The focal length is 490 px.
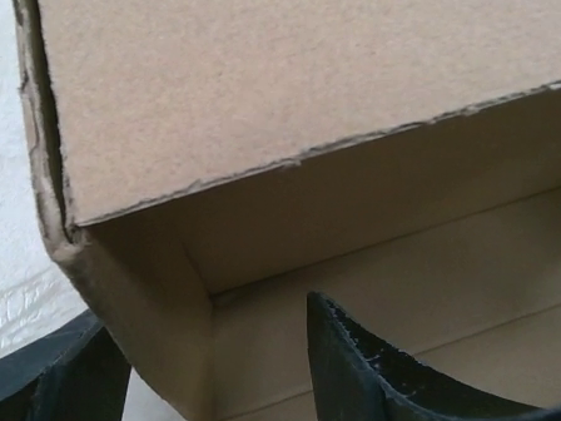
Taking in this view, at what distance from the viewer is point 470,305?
243 millimetres

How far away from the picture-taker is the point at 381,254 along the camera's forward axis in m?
0.252

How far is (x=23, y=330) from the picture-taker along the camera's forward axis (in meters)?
0.226

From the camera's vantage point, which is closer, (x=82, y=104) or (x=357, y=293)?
(x=82, y=104)

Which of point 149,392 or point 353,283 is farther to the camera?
point 353,283

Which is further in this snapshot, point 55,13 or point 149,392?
point 149,392

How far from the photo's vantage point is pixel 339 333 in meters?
0.108

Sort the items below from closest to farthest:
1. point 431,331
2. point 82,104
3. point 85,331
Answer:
point 82,104 → point 85,331 → point 431,331

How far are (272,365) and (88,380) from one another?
0.434ft

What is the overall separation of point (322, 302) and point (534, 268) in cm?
16.9

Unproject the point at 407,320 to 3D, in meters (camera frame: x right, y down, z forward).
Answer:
(0.060, 0.052, 0.236)

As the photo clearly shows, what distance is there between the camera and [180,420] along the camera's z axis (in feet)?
0.678

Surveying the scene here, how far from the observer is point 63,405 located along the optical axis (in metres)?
0.084

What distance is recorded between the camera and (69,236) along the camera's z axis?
0.183 feet

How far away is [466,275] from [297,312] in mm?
88

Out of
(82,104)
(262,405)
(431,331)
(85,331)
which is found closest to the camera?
(82,104)

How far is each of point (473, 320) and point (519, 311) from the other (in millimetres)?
24

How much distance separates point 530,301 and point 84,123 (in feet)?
0.793

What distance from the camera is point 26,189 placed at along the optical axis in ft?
0.890

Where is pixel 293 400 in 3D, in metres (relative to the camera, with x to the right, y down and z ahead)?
(0.006, 0.083, 0.212)

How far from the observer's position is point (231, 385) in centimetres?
21.4

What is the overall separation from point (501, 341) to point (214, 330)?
0.135 meters

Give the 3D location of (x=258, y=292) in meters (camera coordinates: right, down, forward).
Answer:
(-0.011, 0.040, 0.237)
